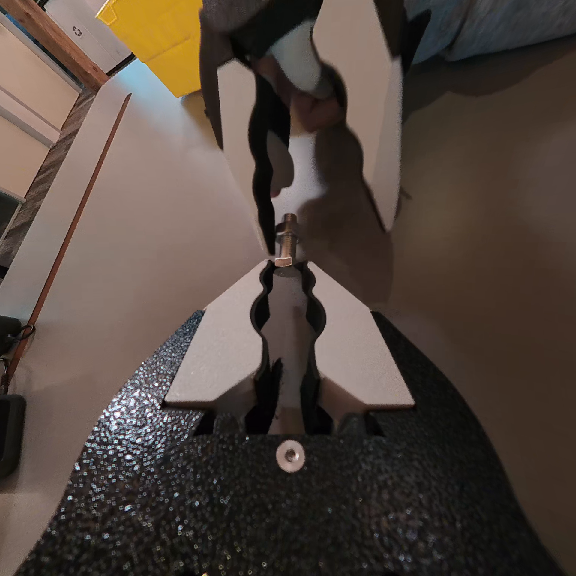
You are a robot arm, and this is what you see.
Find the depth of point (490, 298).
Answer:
11.5 cm
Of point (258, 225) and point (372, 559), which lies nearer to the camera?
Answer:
point (372, 559)
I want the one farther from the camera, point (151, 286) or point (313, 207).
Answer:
point (151, 286)
